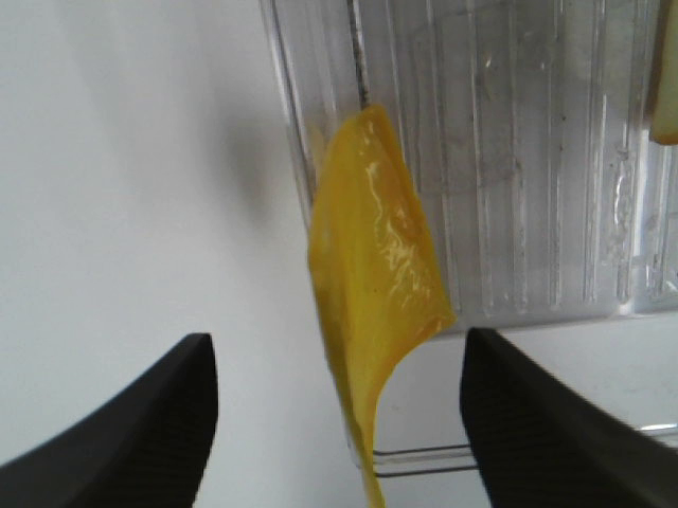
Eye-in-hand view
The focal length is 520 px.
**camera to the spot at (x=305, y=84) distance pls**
Close to 15.3 cm.

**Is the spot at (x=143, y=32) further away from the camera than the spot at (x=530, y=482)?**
Yes

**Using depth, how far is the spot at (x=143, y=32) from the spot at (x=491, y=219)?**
Straight line: 11.8 cm.

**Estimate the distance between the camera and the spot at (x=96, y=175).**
Its depth is about 16.5 cm.

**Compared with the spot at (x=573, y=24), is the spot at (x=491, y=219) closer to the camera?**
No

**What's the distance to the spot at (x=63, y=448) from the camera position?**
The depth is 7.4 cm.

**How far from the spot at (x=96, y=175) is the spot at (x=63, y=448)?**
The distance is about 11.0 cm.

